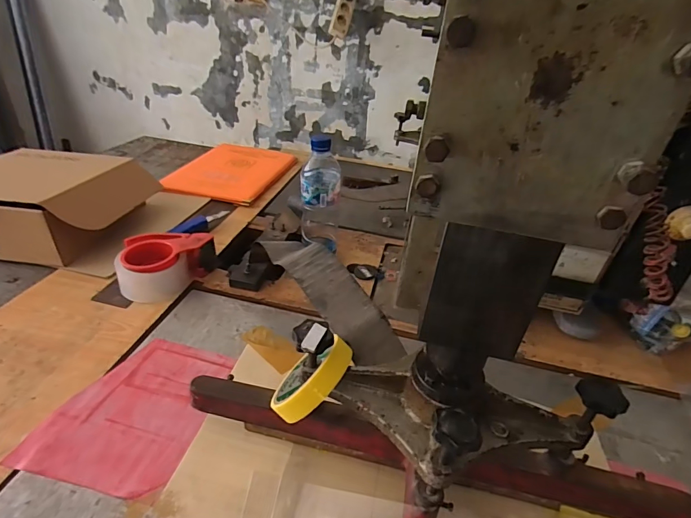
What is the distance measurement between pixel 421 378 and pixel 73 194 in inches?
25.52

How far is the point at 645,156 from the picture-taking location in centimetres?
19.6

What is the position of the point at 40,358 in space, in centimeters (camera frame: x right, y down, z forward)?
(-38.4, 12.5, 50.3)

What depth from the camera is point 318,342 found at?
33.3cm

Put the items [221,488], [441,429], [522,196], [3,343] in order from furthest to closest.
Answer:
[3,343] → [221,488] → [441,429] → [522,196]

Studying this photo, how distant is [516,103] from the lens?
196 mm

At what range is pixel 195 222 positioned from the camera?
31.16 inches

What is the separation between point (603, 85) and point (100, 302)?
2.167 feet

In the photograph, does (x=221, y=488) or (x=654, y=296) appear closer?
(x=221, y=488)

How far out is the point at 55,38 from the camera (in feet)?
5.98

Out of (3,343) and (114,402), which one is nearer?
(114,402)

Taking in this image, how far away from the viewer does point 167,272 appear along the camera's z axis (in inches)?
24.54

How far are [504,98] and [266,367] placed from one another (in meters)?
0.43

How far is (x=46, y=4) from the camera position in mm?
1764

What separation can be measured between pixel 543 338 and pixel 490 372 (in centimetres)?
13.0

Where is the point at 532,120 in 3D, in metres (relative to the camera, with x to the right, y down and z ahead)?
(0.093, -0.069, 0.199)

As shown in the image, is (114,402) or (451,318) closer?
(451,318)

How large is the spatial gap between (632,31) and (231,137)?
1.85 m

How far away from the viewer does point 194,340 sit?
0.56m

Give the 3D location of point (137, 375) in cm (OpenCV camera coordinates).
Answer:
(-25.9, 14.6, 49.9)

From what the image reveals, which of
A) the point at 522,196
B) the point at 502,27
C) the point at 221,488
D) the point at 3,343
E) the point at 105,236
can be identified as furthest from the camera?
the point at 105,236

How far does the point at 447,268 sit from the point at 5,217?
2.332 feet

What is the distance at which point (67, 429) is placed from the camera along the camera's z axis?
0.43m
